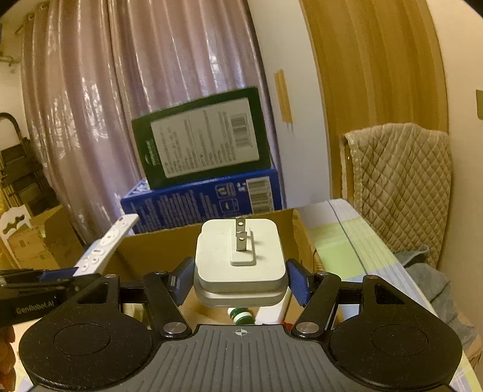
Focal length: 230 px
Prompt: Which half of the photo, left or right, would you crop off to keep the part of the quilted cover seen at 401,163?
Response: Left.

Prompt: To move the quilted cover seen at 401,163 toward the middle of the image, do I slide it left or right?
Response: Left.

